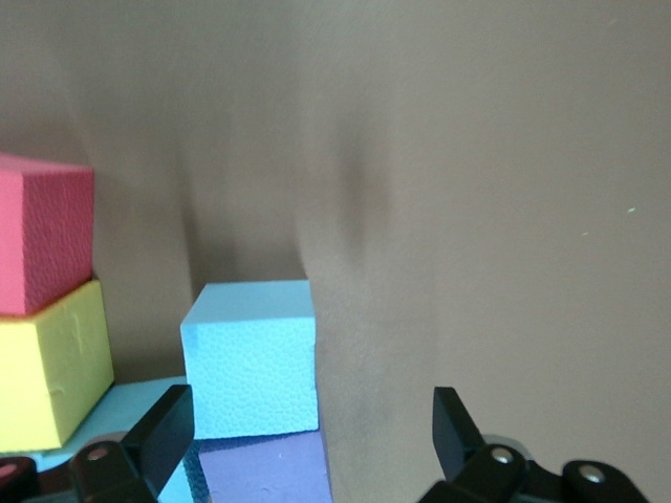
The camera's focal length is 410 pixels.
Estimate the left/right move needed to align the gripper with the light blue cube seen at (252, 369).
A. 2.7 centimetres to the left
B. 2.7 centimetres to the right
A

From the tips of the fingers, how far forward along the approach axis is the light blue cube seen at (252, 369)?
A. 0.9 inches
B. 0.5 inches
B

